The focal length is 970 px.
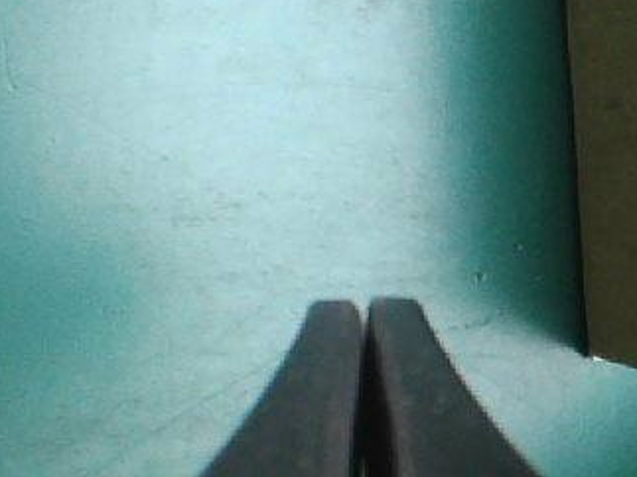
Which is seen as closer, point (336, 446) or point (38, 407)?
point (336, 446)

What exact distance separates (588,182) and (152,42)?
0.126 m

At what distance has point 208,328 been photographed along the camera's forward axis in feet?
0.817

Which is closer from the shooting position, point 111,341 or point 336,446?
point 336,446

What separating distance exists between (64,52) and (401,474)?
17.6 cm

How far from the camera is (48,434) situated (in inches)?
9.44

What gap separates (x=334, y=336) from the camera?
10.6cm

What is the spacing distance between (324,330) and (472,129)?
0.169m

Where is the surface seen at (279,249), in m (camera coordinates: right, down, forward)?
(-0.010, 0.003, 0.253)

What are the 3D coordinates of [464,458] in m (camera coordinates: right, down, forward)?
(0.012, 0.018, 0.084)

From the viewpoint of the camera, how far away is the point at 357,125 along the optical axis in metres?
0.257

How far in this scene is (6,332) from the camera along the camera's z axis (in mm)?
235

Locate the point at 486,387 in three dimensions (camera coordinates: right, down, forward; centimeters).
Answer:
(4.6, 4.1, 27.4)

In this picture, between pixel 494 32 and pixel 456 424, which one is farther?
pixel 494 32

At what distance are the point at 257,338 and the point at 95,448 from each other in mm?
45

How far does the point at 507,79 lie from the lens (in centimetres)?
26.9

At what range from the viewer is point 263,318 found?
25.3 centimetres

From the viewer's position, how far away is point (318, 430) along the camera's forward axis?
3.48 inches

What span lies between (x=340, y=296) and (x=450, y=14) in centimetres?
8.3

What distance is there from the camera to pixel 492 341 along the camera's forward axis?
10.77 inches
